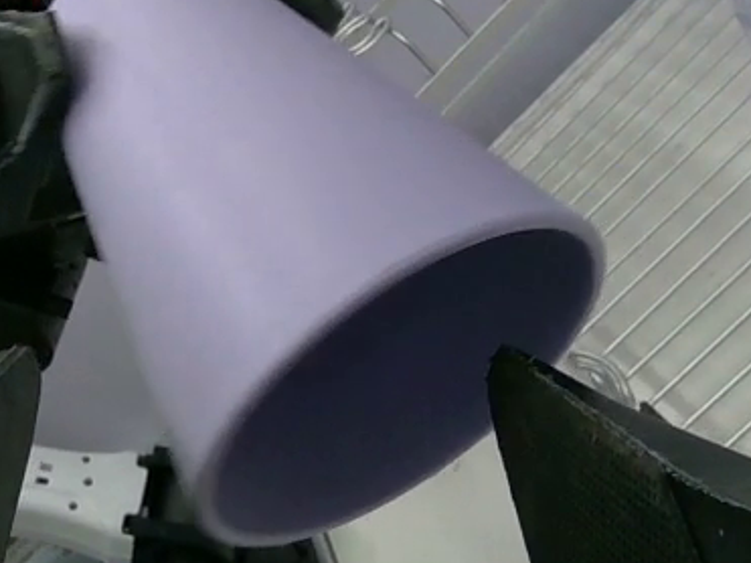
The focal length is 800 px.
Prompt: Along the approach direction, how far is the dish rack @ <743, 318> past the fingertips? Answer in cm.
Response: 18.2

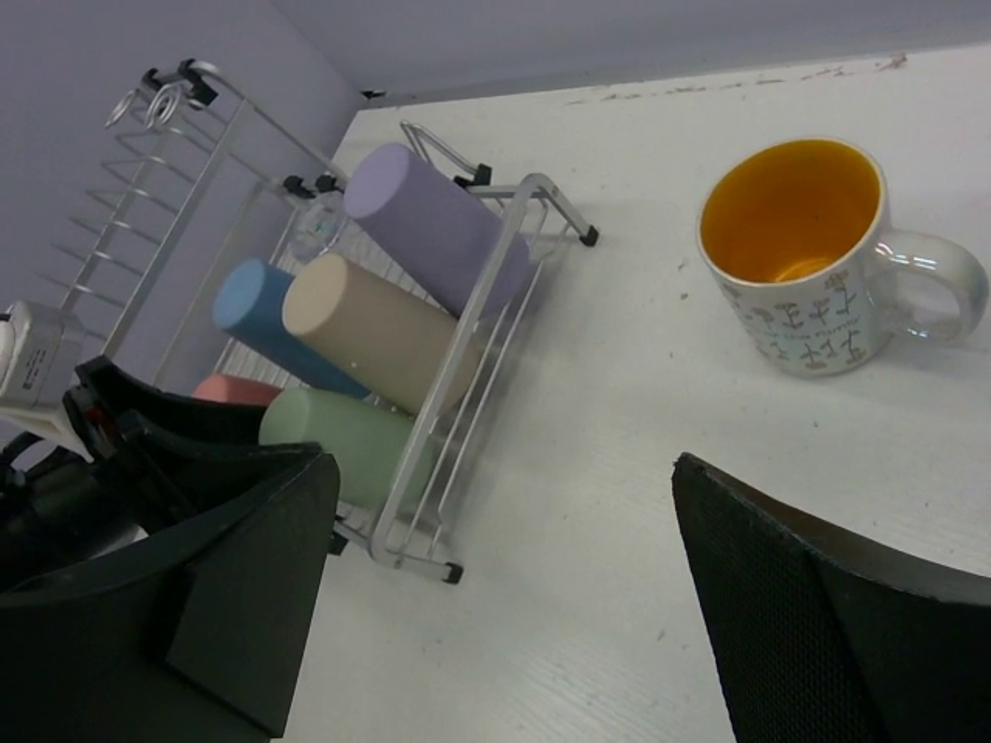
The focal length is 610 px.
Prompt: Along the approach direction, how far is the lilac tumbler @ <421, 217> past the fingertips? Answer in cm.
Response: 25.8

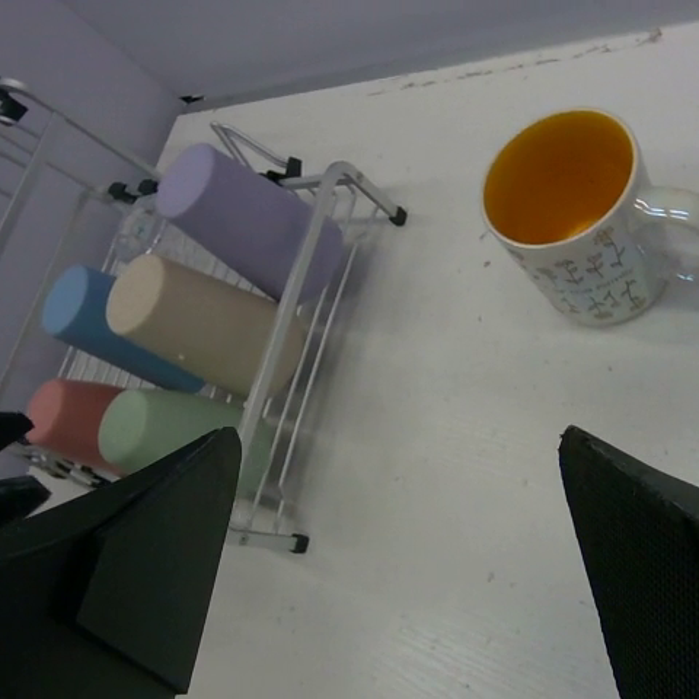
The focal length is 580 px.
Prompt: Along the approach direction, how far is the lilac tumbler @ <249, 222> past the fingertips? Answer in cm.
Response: 25.5

